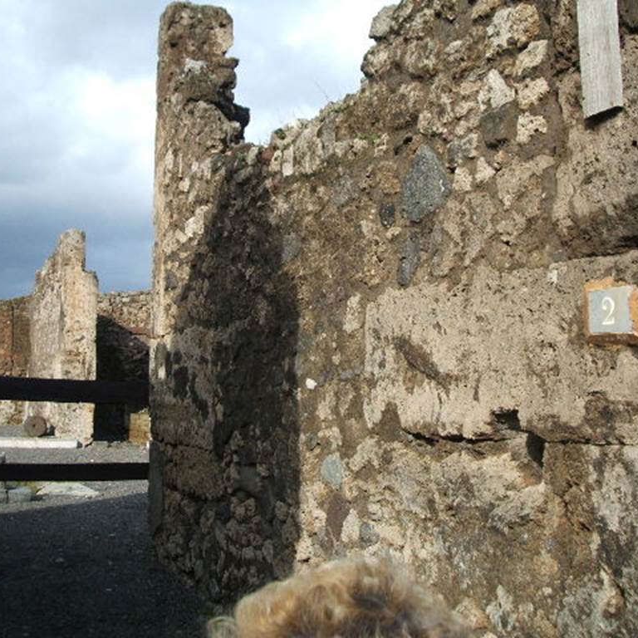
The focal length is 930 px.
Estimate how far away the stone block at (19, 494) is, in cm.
810.2
